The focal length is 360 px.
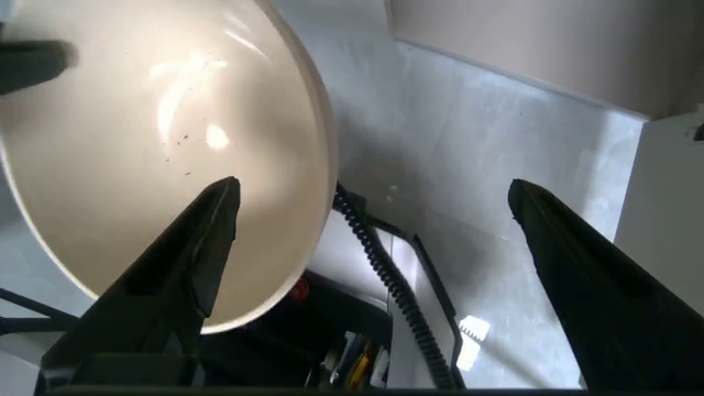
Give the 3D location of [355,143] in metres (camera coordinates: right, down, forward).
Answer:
(0.008, -0.102, 0.678)

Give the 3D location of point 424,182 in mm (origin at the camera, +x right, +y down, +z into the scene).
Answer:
(133, -29, 665)

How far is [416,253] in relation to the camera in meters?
0.471

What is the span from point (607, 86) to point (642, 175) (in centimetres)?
13.1

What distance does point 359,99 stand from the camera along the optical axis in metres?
0.664

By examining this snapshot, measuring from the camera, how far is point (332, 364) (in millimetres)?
479

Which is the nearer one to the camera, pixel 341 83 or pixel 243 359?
pixel 243 359

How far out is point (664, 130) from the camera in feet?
1.530

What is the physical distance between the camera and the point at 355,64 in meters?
0.652

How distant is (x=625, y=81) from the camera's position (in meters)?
0.485

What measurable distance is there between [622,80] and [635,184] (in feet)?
0.471

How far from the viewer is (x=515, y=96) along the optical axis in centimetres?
59.5

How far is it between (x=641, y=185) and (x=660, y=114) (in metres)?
0.098

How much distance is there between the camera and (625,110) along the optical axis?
494 mm

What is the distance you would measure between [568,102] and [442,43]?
0.763ft

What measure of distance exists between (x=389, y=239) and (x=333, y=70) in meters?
0.356

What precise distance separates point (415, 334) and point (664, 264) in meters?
0.298

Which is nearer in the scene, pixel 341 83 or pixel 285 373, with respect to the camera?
pixel 285 373

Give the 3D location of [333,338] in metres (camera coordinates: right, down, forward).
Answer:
(-0.024, 0.190, 0.487)

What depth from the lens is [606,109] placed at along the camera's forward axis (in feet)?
1.818

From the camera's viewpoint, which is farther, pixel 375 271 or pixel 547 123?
pixel 547 123
